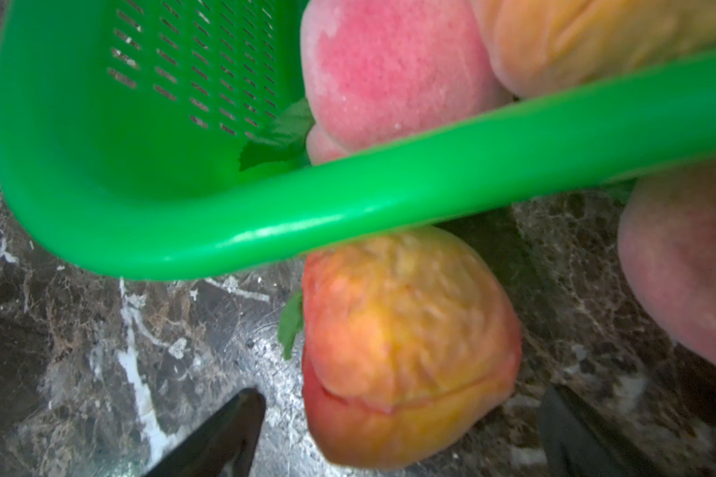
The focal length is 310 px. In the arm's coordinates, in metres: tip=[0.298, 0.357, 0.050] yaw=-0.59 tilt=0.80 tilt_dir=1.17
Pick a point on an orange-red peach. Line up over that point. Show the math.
Orange-red peach: pixel (408, 349)
Where the gripper would land: (405, 402)
Gap right in the picture: about 0.005 m
Gap up in the picture: about 0.016 m
Picture right, in the arm's axes = (cos(yaw), sin(yaw)) = (cos(-0.59), sin(-0.59)) = (0.831, -0.556)
Picture up, in the arm's axes = (-sin(yaw), cos(yaw)) = (0.556, 0.831)
Move = gap right * picture right + gap up * picture up = 0.005 * (0.831, -0.556) + 0.016 * (0.556, 0.831) = (0.013, 0.011) m
Target = tip + move = (0.298, 0.357) + (0.013, 0.011) = (0.311, 0.368) m
Distance to move = sqrt(0.013^2 + 0.011^2) = 0.017 m
Lined up before moving (within 0.02 m)? 0.017 < 0.02, so yes
